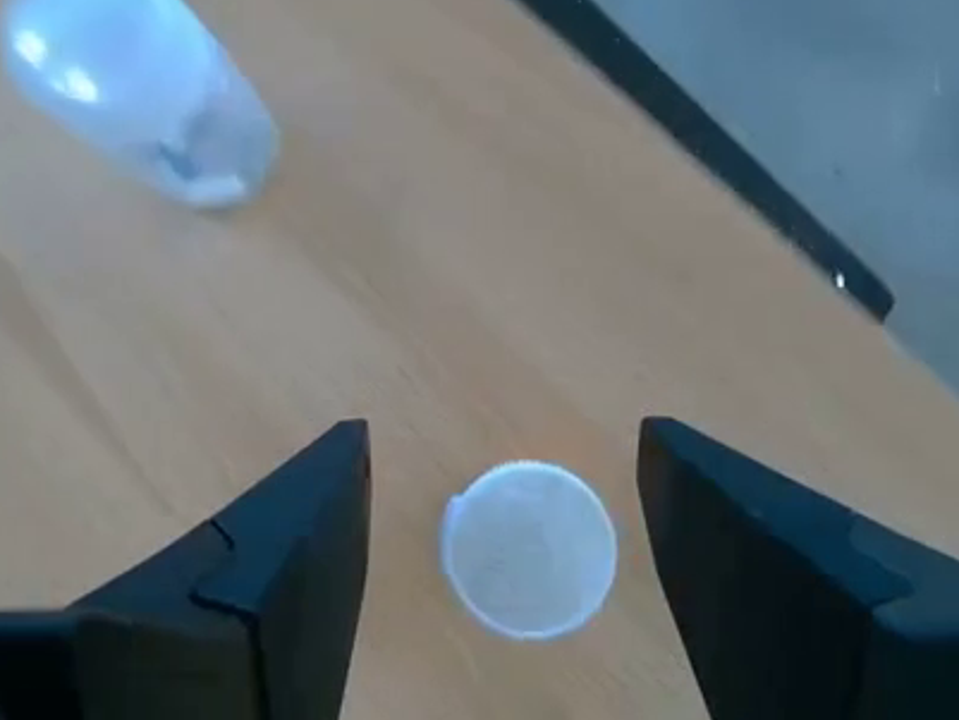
### how far to strafe and how far to raise or lower to aim at the white-capped bottle
Report lengths in cm.
0.8 right, 5.2 down

### Guess how far the white-capped bottle is from the lens. Report lengths in cm. Leave out the unit.
17.2

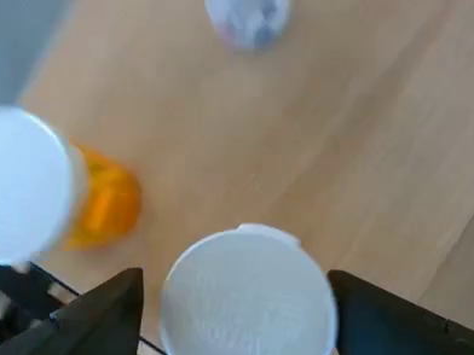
### how far to strafe and how far to raise or lower to aim at the orange bottle
Report lengths in cm.
5.9 left, 2.7 up

### Guess how far the orange bottle is from the lens. Report lengths in cm. Leave out the unit.
10.9

